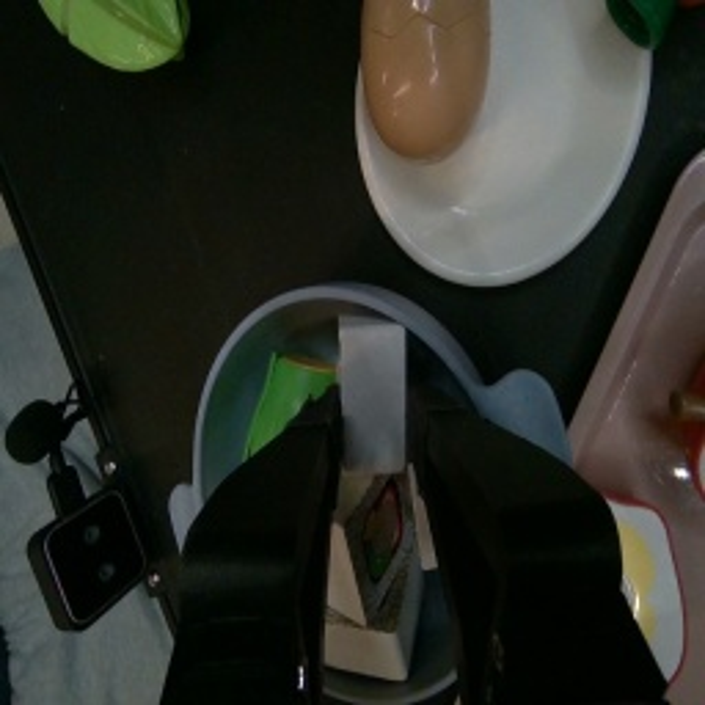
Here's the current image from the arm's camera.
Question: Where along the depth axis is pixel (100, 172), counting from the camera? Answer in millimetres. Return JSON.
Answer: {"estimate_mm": 231}

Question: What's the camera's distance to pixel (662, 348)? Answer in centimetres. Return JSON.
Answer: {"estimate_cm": 15.3}

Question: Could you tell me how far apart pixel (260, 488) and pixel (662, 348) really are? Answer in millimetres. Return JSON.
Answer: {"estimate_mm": 147}

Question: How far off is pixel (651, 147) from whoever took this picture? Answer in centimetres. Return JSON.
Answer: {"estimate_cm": 14.5}

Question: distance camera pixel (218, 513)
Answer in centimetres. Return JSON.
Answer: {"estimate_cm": 7.8}

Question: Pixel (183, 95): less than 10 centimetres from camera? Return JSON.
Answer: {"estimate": false}

